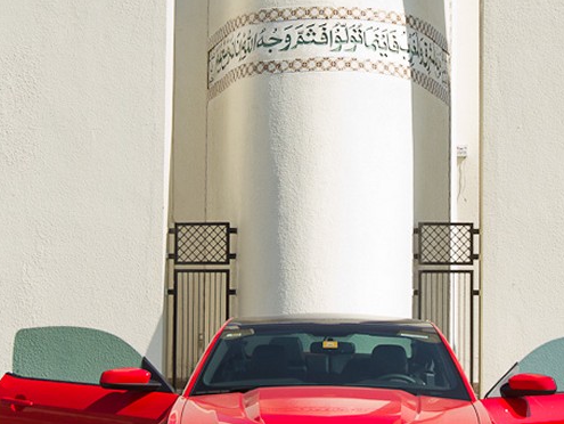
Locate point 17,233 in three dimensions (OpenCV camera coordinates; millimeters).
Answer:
(-2137, 170, 10964)

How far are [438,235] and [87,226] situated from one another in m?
3.32

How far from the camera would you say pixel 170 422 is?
5775 millimetres

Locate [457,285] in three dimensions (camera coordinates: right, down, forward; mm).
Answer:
(1648, 690, 12566)

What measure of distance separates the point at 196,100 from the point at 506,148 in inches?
159

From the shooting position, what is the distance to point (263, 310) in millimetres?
11321

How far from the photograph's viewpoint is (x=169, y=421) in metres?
5.81

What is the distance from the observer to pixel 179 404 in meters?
6.08

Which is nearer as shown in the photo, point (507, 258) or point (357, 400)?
point (357, 400)

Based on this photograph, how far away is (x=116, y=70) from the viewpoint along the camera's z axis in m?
11.1

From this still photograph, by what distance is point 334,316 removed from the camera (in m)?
6.88

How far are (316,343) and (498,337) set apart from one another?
431cm

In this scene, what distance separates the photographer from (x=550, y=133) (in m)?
10.8

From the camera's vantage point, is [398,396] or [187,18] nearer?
[398,396]

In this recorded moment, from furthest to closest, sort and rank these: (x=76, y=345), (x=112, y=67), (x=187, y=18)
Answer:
1. (x=187, y=18)
2. (x=112, y=67)
3. (x=76, y=345)

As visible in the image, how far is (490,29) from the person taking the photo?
427 inches

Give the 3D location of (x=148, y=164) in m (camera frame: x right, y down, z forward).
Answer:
(-1.08, -0.38, 10.92)

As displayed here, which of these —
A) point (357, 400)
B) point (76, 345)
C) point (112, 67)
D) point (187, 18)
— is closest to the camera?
point (357, 400)

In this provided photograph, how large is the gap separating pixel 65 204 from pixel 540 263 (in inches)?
152

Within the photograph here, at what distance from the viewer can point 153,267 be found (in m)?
10.8

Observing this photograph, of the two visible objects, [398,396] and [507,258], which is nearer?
[398,396]

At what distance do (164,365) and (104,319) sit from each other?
62 centimetres

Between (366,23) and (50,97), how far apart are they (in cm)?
278
